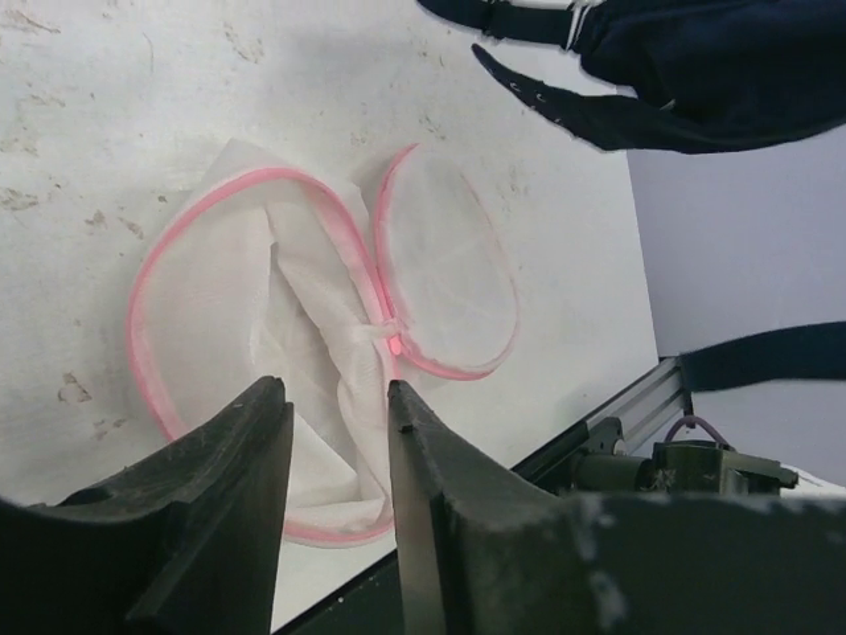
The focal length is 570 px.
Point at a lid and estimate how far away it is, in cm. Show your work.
Location: (442, 257)
Endpoints: (425, 149), (463, 378)
Size in pixels = sqrt((463 - 425)^2 + (378 - 149)^2) = 232 px
True size ≈ 16.0 cm
Depth = focal length * true size / size in pixels = 570 * 16.0 / 232 = 39.3 cm
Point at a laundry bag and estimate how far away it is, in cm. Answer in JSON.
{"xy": [309, 294], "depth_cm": 29.6}
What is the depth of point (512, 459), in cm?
45.0
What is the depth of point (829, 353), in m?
0.60
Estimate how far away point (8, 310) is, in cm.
22.0
